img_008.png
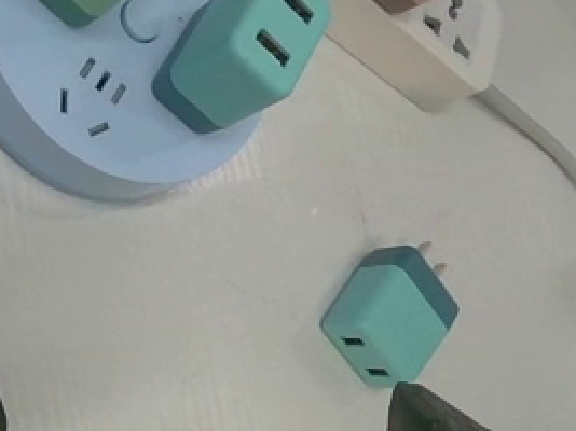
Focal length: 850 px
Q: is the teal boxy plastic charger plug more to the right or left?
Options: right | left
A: right
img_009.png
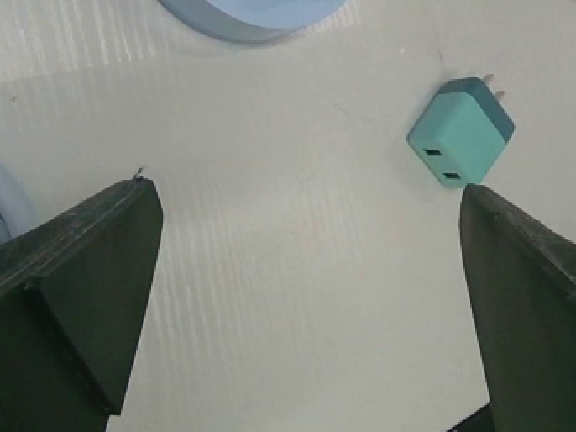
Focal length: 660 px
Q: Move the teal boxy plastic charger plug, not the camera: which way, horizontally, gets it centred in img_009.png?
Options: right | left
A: left
